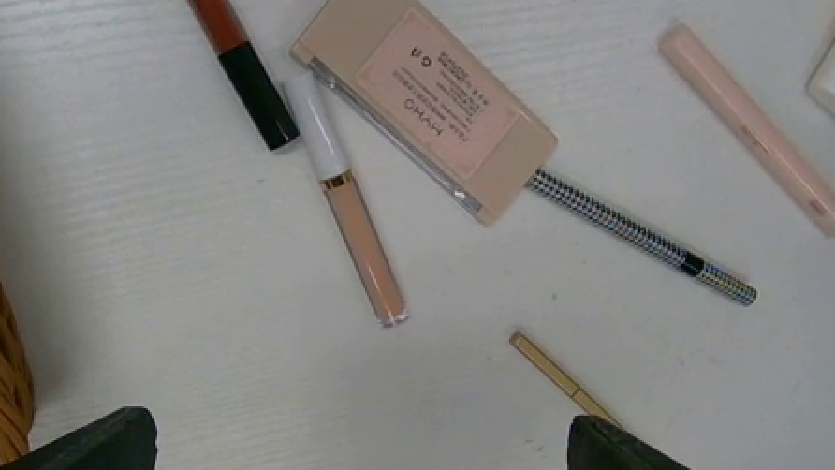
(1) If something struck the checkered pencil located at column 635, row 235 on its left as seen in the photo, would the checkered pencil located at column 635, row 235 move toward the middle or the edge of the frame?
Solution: The edge.
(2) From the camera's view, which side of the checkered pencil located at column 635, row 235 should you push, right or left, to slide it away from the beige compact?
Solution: Left.
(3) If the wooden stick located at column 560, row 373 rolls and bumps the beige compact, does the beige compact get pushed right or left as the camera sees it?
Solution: Left.
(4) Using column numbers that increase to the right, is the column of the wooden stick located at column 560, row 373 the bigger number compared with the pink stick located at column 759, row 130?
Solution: No.
